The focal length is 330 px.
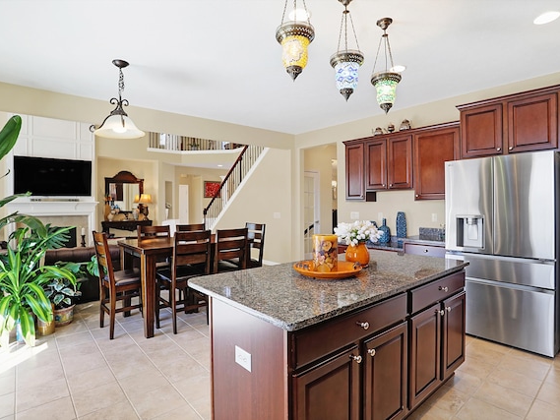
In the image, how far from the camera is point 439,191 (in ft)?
13.1

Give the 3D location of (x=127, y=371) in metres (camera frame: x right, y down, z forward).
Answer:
(-1.23, 1.30, 2.66)

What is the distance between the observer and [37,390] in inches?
93.3

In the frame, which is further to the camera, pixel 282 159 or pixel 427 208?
pixel 282 159

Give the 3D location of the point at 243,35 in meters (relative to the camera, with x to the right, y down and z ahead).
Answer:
(-0.30, -1.43, 2.70)

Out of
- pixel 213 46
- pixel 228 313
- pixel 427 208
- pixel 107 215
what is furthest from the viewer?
pixel 107 215

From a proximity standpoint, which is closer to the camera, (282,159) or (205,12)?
(205,12)

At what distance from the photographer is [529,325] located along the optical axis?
2.94 metres

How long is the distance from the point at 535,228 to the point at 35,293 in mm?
4433

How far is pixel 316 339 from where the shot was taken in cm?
134

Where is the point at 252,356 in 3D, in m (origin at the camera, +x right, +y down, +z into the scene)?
(-0.12, 0.65, 1.46)

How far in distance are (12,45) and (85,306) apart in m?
3.01

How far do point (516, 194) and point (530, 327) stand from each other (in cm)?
120

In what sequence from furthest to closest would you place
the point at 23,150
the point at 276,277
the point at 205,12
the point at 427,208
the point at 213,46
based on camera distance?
the point at 23,150
the point at 427,208
the point at 213,46
the point at 205,12
the point at 276,277

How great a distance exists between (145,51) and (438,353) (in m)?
3.37

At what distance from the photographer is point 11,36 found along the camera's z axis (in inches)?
107

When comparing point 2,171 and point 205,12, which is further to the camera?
point 2,171

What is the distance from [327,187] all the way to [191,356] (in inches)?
203

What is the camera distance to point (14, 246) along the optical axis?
5.68 metres

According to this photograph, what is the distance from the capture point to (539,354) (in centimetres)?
290

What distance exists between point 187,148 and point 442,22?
8.82 metres

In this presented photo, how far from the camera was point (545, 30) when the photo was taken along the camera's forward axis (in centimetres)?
262

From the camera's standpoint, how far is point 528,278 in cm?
293
